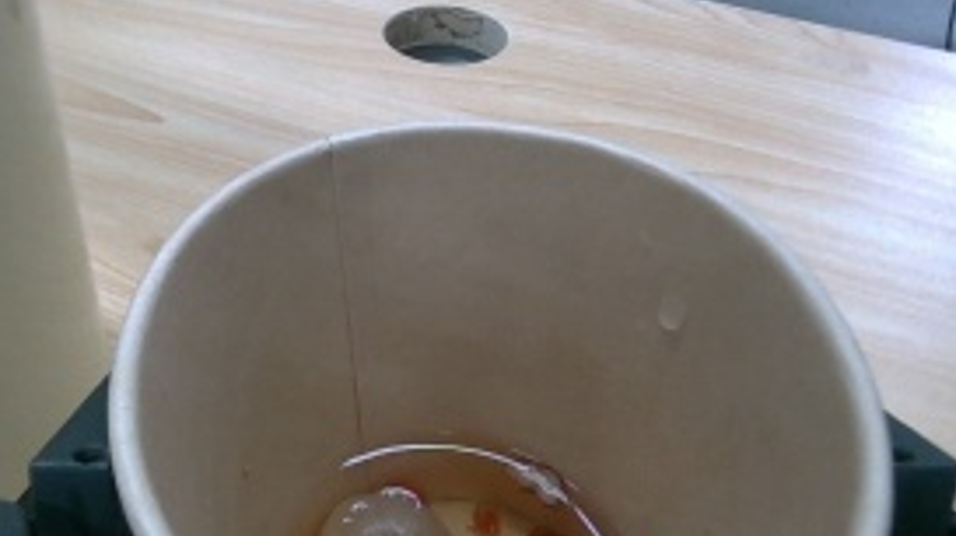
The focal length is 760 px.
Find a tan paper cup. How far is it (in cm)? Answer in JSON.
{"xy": [446, 282], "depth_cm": 10.9}
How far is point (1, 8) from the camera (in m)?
0.106
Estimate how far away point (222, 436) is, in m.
0.091
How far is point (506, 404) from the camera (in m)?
0.128
